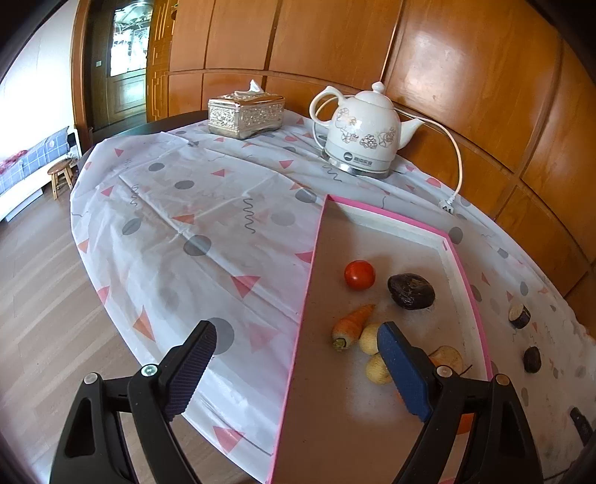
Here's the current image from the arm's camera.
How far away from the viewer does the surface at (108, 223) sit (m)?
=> 0.224 metres
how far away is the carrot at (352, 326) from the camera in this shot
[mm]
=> 165 millimetres
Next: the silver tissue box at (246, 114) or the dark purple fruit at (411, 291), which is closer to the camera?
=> the dark purple fruit
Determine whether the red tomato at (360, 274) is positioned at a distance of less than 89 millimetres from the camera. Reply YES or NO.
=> NO
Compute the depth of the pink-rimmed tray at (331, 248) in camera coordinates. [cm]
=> 24.8 centimetres
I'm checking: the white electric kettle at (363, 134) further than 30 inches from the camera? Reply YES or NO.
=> NO
